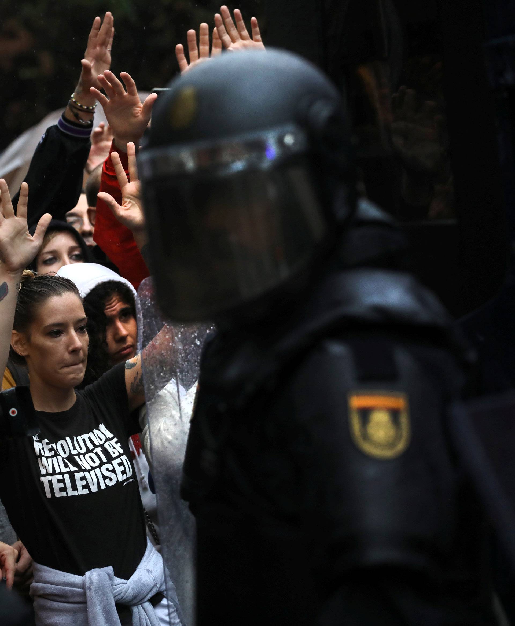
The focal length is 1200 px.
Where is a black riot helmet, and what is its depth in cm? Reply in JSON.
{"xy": [243, 181], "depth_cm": 148.3}
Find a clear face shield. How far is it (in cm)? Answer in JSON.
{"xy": [228, 220], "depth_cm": 149.2}
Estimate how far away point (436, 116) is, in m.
1.947
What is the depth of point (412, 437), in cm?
140.0
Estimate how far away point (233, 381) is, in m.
1.471
